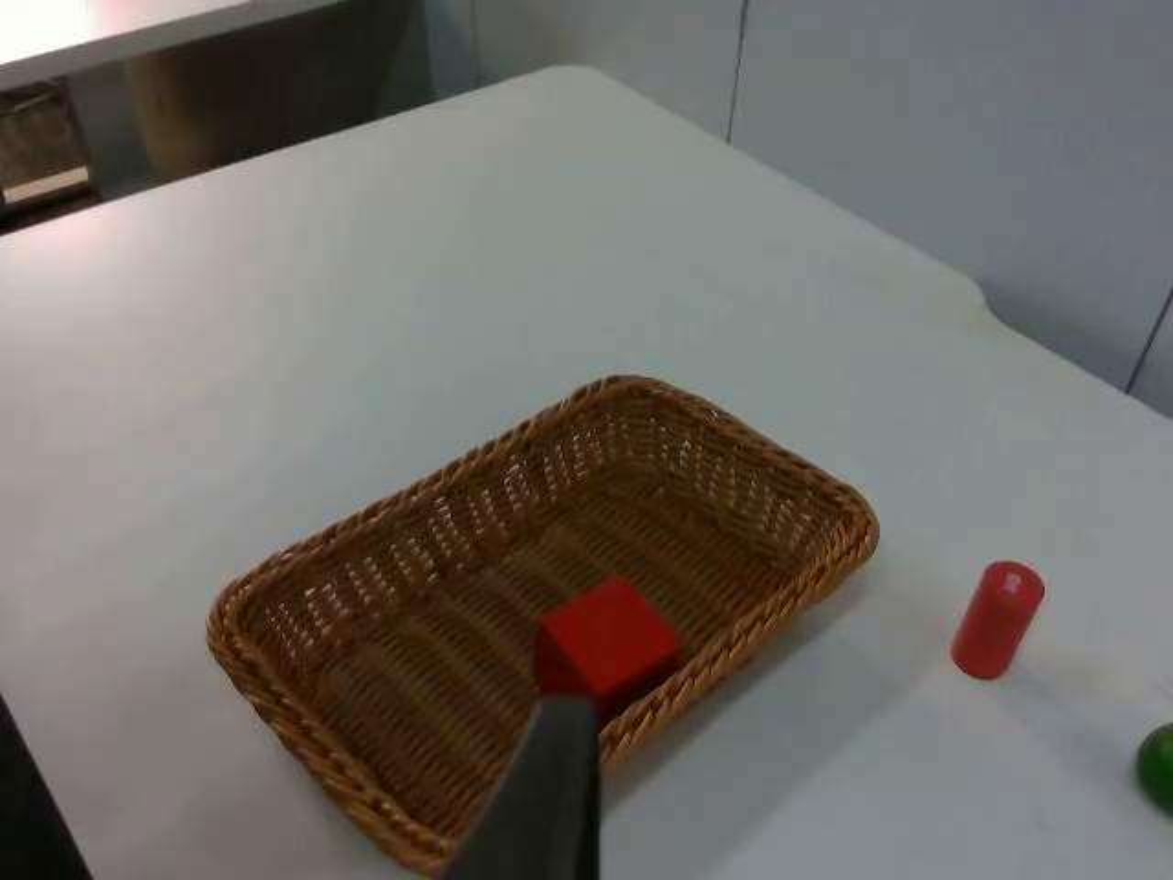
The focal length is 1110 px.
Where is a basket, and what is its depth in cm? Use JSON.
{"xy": [369, 532], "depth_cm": 55.8}
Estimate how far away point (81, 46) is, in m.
1.178
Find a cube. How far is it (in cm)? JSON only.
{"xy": [605, 642], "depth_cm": 50.2}
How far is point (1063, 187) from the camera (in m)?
0.778
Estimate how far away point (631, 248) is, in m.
0.875
